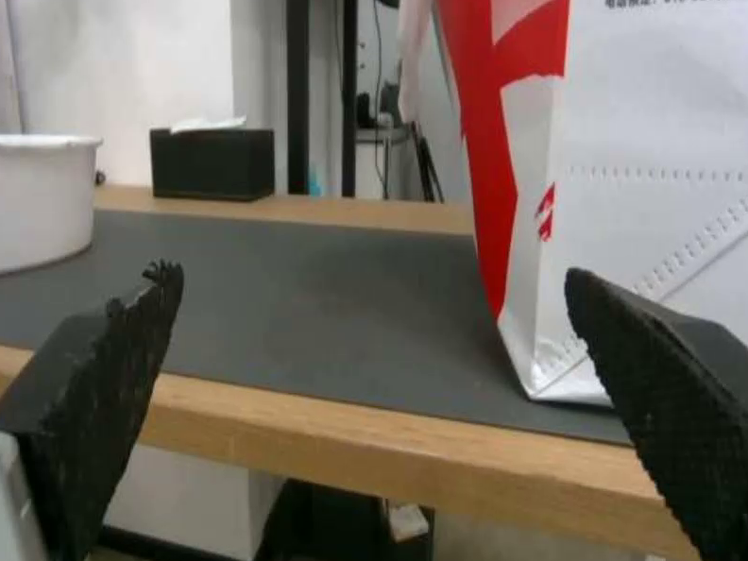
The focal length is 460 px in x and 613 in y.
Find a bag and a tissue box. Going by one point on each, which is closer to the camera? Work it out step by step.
Bag: pixel (621, 68), depth ≈ 23.2 cm
Tissue box: pixel (215, 162), depth ≈ 82.7 cm
Comparison: 23.2 < 82.7
Closer to the camera: bag
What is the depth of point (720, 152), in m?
0.224
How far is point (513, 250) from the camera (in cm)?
27.2
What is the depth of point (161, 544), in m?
1.211
